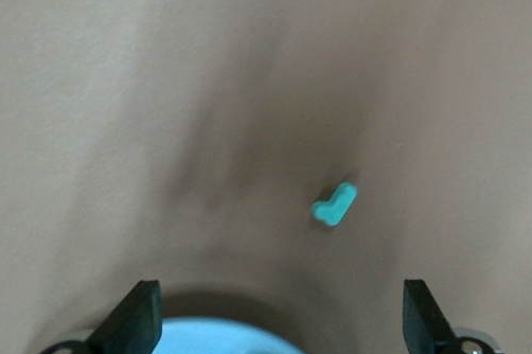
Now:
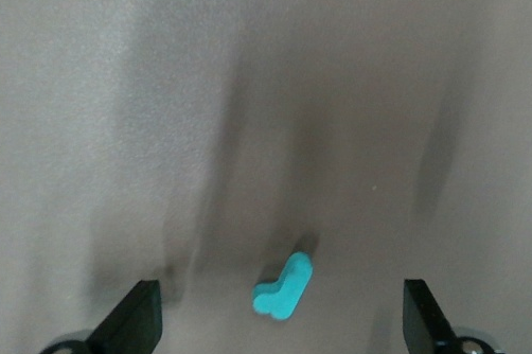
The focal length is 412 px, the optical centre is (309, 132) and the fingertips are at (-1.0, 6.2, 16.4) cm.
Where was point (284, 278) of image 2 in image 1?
[336, 198]
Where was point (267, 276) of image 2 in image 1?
[323, 196]
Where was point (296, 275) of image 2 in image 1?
[345, 195]
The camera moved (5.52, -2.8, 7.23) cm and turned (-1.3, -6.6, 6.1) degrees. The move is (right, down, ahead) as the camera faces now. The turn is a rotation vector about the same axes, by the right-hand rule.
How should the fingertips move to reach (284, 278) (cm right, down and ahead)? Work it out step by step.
Match in image 1: (336, 198)
Lens distortion: small
With the camera's turn undone = (336, 198) rotated by (1.3, 6.6, -6.1) degrees = (390, 184)
Parallax in x = 390 - 284 = 106 px
Pixels from centre = 390 - 309 = 81 px
Depth = (focal length * move right - pixels from centre * move ahead) / parallax = (412 * 5.52 - 81 * 7.23) / 106 = (2274.24 - 585.63) / 106 = 1688.61 / 106 = 15.9 cm
Right of the camera = (x - centre x) * depth / focal length = (284 - 309) * 15.9 / 412 = -1.0 cm
Down from the camera = (y - centre y) * depth / focal length = (278 - 132) * 15.9 / 412 = 5.6 cm
Offset = (right, down, depth) - fingertips = (-1.0, 5.6, 15.9) - (-1.0, 6.2, 16.4) = (0.0, -0.6, -0.5) cm
Between the fingers? yes
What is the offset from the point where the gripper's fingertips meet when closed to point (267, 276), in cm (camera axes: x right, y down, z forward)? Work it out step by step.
Match in image 1: (323, 196)
Lens distortion: small
With the camera's turn undone = (323, 196) rotated by (1.3, 6.6, -6.1) degrees = (377, 183)
Parallax in x = 377 - 267 = 110 px
Pixels from centre = 377 - 309 = 68 px
Depth = (focal length * move right - pixels from centre * move ahead) / parallax = (412 * 5.52 - 68 * 7.23) / 110 = (2274.24 - 491.64) / 110 = 1782.6 / 110 = 16.2 cm
Right of the camera = (x - centre x) * depth / focal length = (267 - 309) * 16.2 / 412 = -1.7 cm
Down from the camera = (y - centre y) * depth / focal length = (276 - 132) * 16.2 / 412 = 5.7 cm
Offset = (right, down, depth) - fingertips = (-1.7, 5.7, 16.2) - (-1.0, 6.2, 16.4) = (-0.7, -0.5, -0.2) cm
Between the fingers? yes
